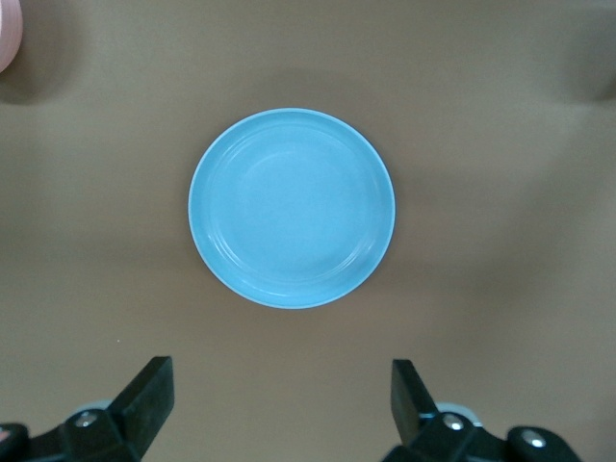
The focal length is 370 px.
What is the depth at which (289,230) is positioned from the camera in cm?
38.3

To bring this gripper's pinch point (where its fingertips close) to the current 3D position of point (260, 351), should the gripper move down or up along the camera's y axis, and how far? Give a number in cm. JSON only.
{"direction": "down", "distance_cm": 7.9}

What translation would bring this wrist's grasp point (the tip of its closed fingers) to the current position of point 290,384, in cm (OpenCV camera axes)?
(-1.3, 12.3, 28.2)

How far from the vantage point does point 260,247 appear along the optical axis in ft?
1.274

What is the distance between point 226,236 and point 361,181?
0.147m

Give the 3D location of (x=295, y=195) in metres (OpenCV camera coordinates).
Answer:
(-0.015, -0.037, 0.373)

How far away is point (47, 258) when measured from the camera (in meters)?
0.398

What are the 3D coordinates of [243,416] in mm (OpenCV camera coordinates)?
(-82, 228, 460)

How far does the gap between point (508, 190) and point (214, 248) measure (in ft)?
1.004

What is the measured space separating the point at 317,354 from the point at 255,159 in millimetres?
233

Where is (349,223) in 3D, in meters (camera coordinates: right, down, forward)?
(0.040, -0.009, 0.379)

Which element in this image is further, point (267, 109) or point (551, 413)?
point (551, 413)

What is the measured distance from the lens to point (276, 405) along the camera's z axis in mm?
455

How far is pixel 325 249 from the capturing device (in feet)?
1.273

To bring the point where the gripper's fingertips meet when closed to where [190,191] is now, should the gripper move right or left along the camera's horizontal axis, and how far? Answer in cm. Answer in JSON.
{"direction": "left", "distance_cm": 10.3}

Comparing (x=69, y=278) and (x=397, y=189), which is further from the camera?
(x=69, y=278)

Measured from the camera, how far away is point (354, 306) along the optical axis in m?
0.415

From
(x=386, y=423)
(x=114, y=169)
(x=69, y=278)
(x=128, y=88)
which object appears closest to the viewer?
(x=128, y=88)

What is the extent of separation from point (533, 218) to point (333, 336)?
0.818 ft

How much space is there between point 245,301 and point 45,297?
0.736 ft

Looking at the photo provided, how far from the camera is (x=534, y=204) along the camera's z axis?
381 millimetres

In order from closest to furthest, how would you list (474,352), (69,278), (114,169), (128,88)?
(128,88)
(114,169)
(69,278)
(474,352)

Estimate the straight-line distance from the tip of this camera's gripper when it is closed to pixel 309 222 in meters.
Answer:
0.228

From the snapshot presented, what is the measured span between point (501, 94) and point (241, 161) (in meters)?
0.256

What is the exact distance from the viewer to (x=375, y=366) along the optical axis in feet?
1.437

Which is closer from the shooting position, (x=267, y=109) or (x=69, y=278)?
(x=267, y=109)

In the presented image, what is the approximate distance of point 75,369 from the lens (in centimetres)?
43.9
